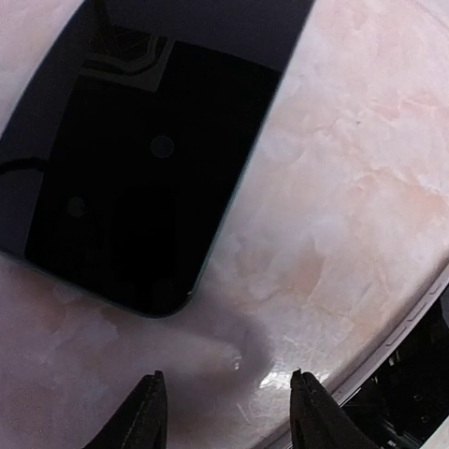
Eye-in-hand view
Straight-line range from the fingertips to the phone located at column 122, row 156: 7.6 cm.
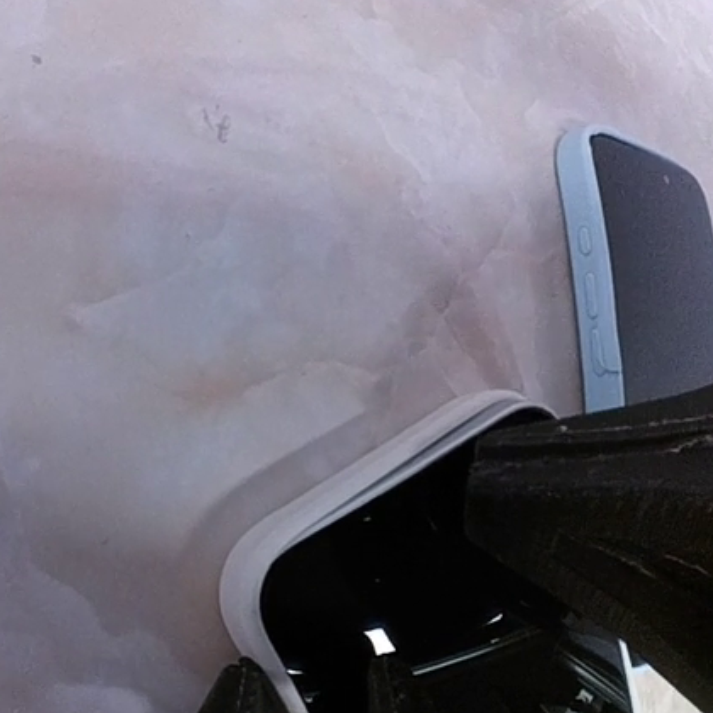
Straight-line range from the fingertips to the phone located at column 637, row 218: 14.1 cm.
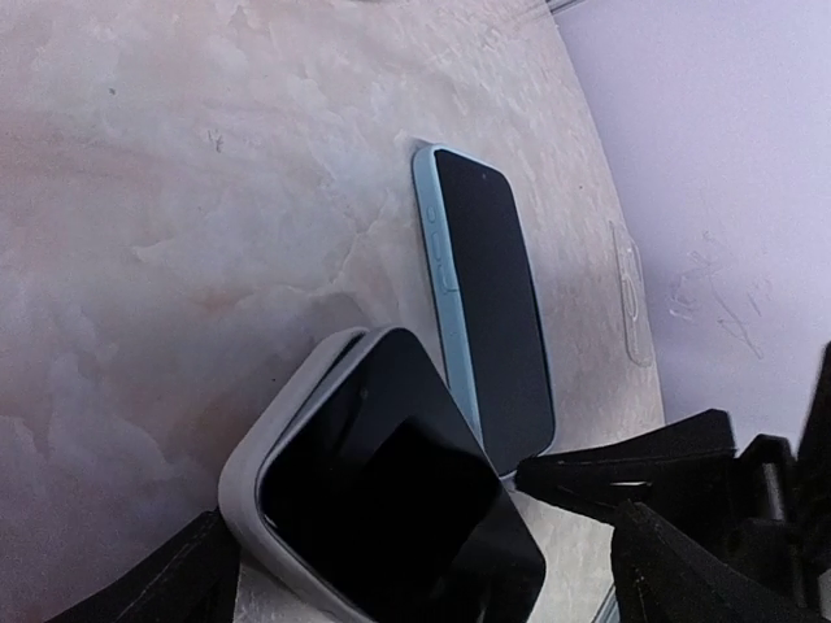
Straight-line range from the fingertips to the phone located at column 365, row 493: 2.3 cm.
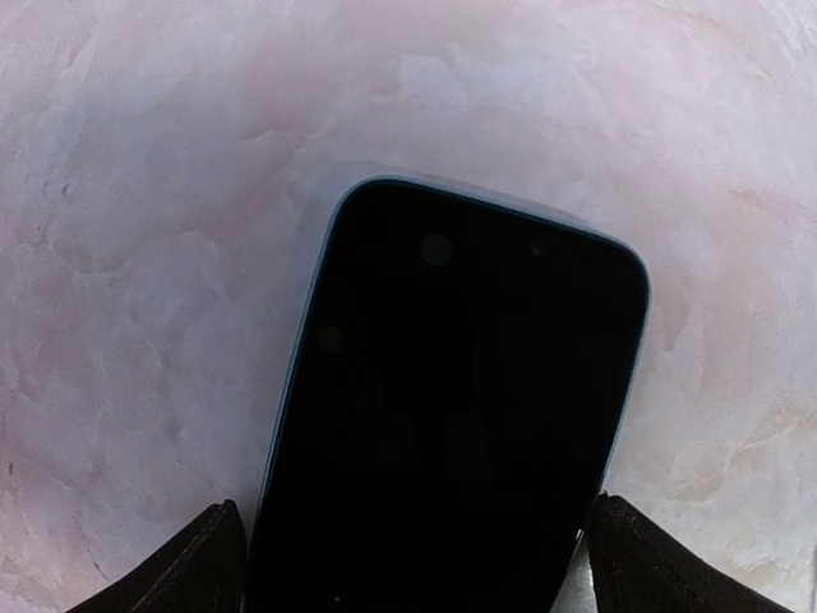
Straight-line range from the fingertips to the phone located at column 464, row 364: 4.0 cm.
